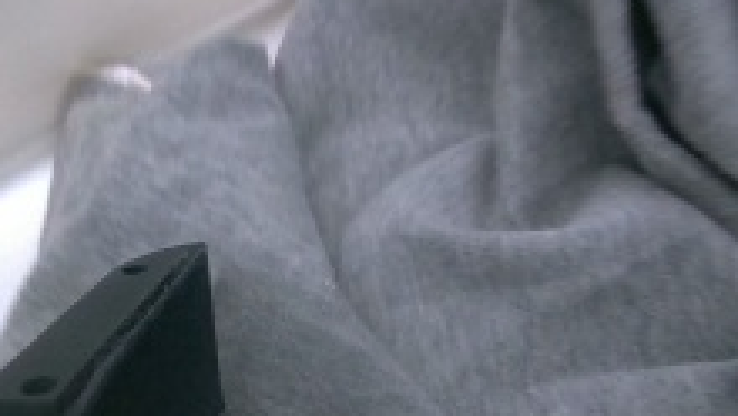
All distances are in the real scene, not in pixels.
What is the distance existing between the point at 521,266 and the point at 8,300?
4.67 inches

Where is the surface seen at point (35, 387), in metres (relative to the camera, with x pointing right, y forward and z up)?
(-0.031, 0.069, -0.017)

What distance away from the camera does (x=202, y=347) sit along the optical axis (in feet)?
0.319

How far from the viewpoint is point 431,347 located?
0.120 m

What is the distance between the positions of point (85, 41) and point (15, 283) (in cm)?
6.8

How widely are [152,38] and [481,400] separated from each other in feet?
0.480

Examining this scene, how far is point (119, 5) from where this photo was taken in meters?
0.203

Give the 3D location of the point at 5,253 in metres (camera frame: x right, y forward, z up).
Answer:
(-0.085, 0.176, -0.011)

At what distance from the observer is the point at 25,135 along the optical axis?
0.190 m

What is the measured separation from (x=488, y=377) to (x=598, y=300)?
0.074ft

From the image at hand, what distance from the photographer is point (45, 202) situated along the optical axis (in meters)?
0.181

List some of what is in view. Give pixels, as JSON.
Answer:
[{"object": "grey cloth", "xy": [511, 253]}]

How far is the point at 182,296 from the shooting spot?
0.299 ft

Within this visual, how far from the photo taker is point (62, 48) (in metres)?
0.198

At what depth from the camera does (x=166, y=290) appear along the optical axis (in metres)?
0.087
